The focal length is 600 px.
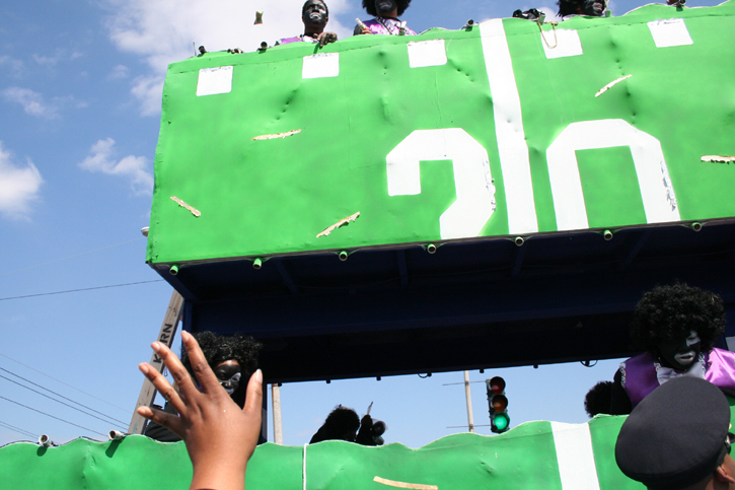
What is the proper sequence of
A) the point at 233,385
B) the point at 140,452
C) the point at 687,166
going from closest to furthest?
the point at 140,452 < the point at 233,385 < the point at 687,166

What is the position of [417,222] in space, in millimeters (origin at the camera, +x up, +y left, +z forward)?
(200, -443, 5342)

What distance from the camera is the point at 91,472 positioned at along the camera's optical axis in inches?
136

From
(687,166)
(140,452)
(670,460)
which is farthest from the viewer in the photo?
(687,166)

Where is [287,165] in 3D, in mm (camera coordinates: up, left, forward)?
(762, 774, 5731)

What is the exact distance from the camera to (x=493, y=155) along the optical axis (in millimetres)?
5561

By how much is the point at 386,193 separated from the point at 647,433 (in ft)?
12.8

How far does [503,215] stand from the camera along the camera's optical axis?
5293 millimetres

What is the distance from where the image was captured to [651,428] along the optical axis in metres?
1.81

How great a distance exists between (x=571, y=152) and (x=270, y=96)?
2991 mm

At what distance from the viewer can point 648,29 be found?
6.05 metres

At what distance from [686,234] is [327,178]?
10.9ft

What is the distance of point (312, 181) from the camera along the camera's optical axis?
222 inches

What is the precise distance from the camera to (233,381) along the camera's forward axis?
4127 mm

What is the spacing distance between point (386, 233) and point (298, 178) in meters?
1.04

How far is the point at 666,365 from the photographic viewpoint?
3.77 m

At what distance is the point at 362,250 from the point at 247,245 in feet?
3.43

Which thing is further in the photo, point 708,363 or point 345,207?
point 345,207

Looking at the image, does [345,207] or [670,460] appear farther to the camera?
[345,207]

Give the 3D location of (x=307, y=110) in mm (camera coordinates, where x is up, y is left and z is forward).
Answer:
(1352, 602, 5967)

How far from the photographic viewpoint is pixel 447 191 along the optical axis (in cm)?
544

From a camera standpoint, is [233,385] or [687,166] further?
[687,166]

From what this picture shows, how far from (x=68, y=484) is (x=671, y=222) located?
4.94 metres
